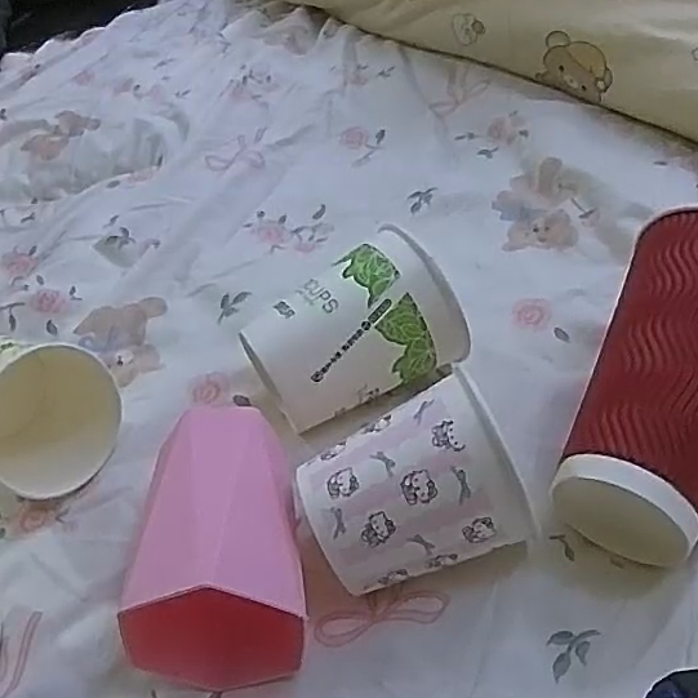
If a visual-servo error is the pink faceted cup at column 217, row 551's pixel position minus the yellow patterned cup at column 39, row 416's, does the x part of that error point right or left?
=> Right
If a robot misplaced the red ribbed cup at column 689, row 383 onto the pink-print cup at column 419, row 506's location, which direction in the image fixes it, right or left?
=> Right
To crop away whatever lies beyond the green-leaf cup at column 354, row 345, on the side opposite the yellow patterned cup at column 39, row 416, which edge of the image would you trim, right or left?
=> Right
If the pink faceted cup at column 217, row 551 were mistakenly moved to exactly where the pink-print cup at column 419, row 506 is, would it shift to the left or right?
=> Right
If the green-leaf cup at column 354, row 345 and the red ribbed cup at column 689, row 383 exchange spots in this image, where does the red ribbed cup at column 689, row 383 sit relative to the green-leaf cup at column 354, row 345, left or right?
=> Left
